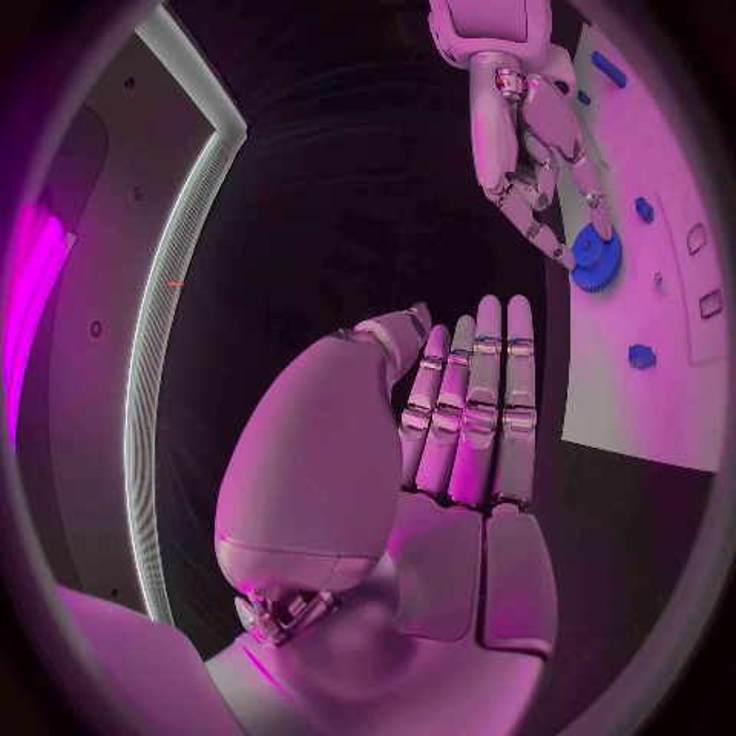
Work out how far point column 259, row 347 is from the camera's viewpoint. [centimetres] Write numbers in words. Seventy-seven centimetres
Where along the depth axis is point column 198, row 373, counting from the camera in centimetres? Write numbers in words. Eighty-four centimetres
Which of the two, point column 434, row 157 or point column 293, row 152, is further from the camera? Point column 293, row 152
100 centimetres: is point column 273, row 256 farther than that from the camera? Nope
